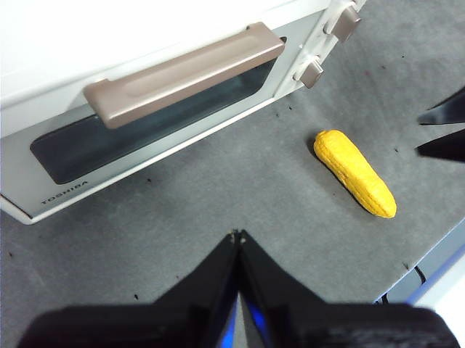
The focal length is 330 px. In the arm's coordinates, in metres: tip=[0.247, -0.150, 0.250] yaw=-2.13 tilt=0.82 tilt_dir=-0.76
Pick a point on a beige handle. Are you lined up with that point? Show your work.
Beige handle: pixel (121, 101)
Where the gripper would land if lowered vertically: (190, 302)
Error right in the picture ≈ -0.060 m
Error up in the picture ≈ 0.092 m
Picture right, in the arm's axes = (cos(yaw), sin(yaw)) = (cos(-2.13), sin(-2.13)) = (-0.531, -0.848)
Picture up, in the arm's axes = (-sin(yaw), cos(yaw)) = (0.848, -0.531)
Move = error right × picture right + error up × picture up = -0.060 × (-0.531, -0.848) + 0.092 × (0.848, -0.531) = (0.110, 0.002) m
Target = tip + move = (0.247, -0.150) + (0.110, 0.002) = (0.357, -0.148) m
Length of the move = √(0.110² + 0.002²) = 0.110 m
Lined up (within 0.02 m)? 0.110 ≥ 0.02, so no
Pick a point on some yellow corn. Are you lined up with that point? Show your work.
Yellow corn: pixel (335, 148)
Where the gripper would land if lowered vertically: (190, 302)
Error right in the picture ≈ 0.167 m
Error up in the picture ≈ 0.180 m
Picture right, in the arm's axes = (cos(yaw), sin(yaw)) = (cos(-2.13), sin(-2.13)) = (-0.531, -0.848)
Picture up, in the arm's axes = (-sin(yaw), cos(yaw)) = (0.848, -0.531)
Move = error right × picture right + error up × picture up = 0.167 × (-0.531, -0.848) + 0.180 × (0.848, -0.531) = (0.064, -0.237) m
Target = tip + move = (0.247, -0.150) + (0.064, -0.237) = (0.311, -0.387) m
Length of the move = √(0.064² + (-0.237)²) = 0.245 m
Lined up (within 0.02 m)? 0.245 ≥ 0.02, so no
